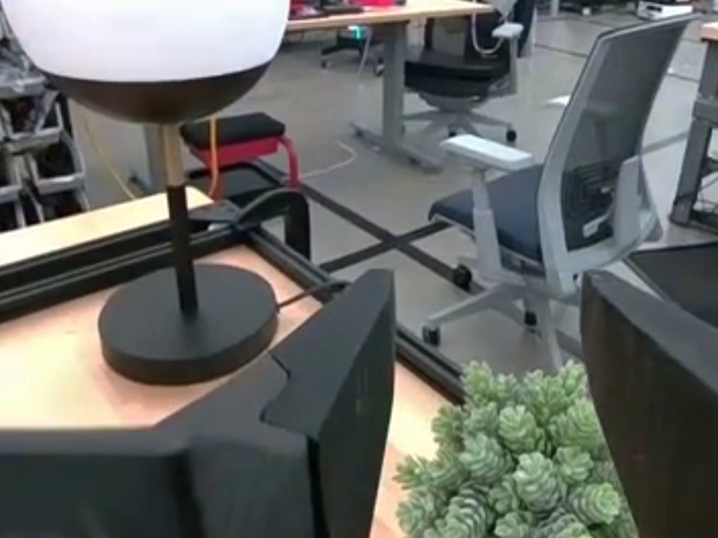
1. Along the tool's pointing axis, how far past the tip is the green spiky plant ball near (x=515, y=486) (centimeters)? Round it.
13 cm more.
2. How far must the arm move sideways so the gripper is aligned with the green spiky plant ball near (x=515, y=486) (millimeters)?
32 mm to the right or so.
